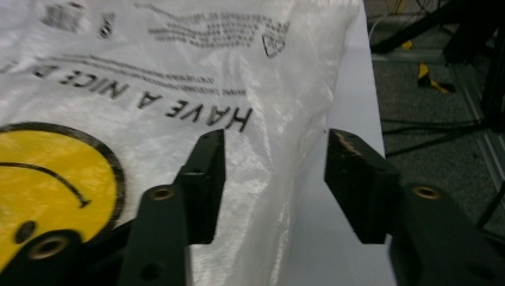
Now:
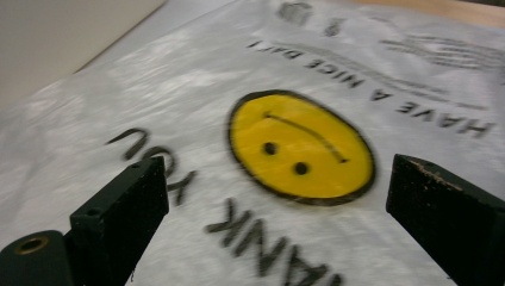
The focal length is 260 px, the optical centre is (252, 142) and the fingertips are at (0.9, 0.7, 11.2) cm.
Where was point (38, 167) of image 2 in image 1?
out of view
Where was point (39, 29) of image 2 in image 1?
out of view
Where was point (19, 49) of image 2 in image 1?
out of view
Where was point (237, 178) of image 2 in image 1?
out of view
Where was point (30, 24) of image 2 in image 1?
out of view
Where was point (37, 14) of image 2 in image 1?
out of view
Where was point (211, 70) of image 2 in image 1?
out of view
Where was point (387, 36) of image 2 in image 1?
[155, 24]
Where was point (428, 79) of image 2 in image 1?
[196, 67]
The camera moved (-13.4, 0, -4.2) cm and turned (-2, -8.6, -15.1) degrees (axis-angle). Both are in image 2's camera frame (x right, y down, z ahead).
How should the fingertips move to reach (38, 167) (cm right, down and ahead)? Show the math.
Same point in image 1: out of view, so can't triangulate
Estimated depth ~ 20.5 cm
Right of the camera ~ -17.1 cm
Down from the camera ~ 1.9 cm
From the fingertips = (right, down, depth) - fingertips = (-17.1, 1.9, 20.5) - (0.9, 0.7, 11.2) = (-18.0, 1.2, 9.3) cm
Between the fingers? no
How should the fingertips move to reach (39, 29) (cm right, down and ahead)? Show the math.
Same point in image 1: out of view, so can't triangulate
Estimated depth ~ 22.6 cm
Right of the camera ~ -18.6 cm
Down from the camera ~ -10.0 cm
From the fingertips = (right, down, depth) - fingertips = (-18.6, -10.0, 22.6) - (0.9, 0.7, 11.2) = (-19.5, -10.7, 11.4) cm
Between the fingers? no
